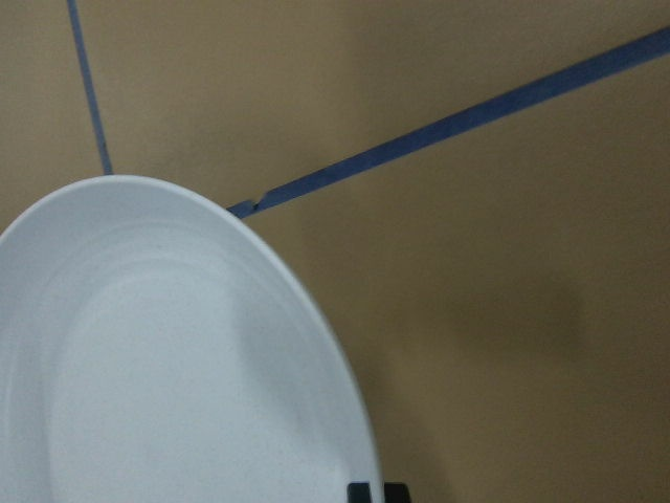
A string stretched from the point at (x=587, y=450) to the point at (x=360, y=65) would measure 0.21 m.
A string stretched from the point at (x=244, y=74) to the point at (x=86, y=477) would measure 0.23 m.
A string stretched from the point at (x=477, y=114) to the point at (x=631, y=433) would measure 0.15 m.
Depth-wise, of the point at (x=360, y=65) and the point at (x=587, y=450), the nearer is the point at (x=587, y=450).
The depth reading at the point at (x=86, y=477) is 0.21 m.
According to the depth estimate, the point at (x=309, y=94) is 0.27 m from the camera.
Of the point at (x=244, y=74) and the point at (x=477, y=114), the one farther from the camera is the point at (x=244, y=74).
